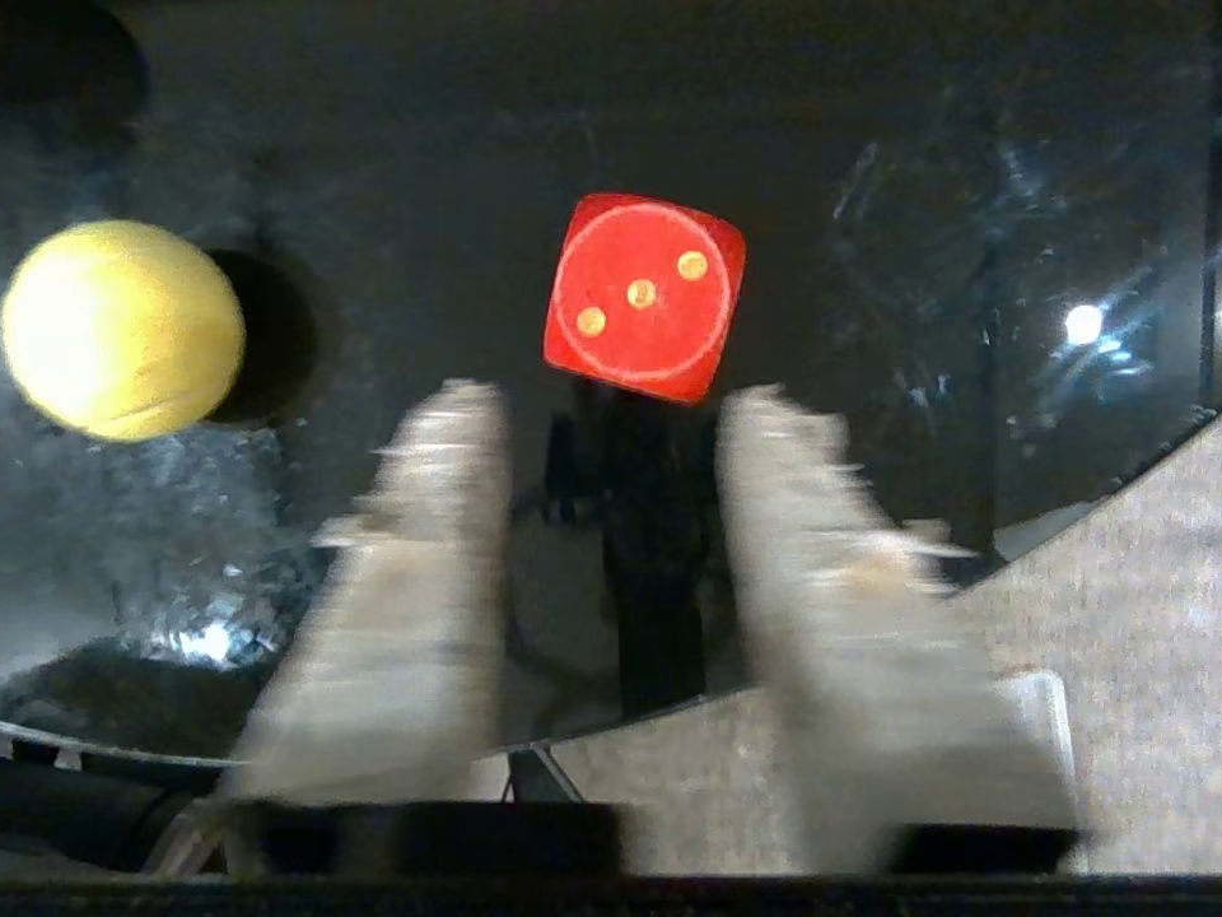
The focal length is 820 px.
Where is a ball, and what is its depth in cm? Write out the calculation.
Location: (122, 329)
Endpoints: (81, 433), (163, 229)
Size in pixels = sqrt((163 - 81)^2 + (433 - 229)^2) = 220 px
Actual size: about 6.6 cm
Depth = focal length * actual size / size in pixels = 820 * 6.6 / 220 = 24.6 cm
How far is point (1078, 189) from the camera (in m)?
0.251
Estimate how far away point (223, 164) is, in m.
0.283
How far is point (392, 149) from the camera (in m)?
0.276
